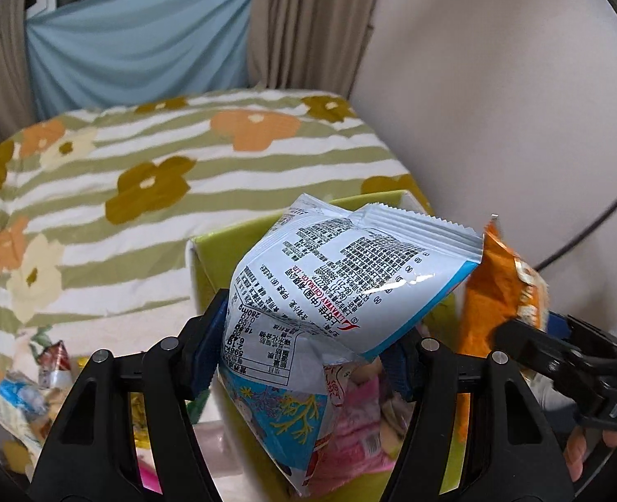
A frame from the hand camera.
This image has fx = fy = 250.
the point at (342, 331) vs the green box at (216, 258) farther - the green box at (216, 258)
the blue-and-white snack bag at (344, 275) vs the floral striped tablecloth at (137, 151) farther - the floral striped tablecloth
the point at (389, 306) vs the point at (303, 189) farther - the point at (303, 189)
the point at (139, 111) vs the point at (439, 230) farther - the point at (139, 111)
the point at (323, 254) vs the point at (154, 152) farther - the point at (154, 152)
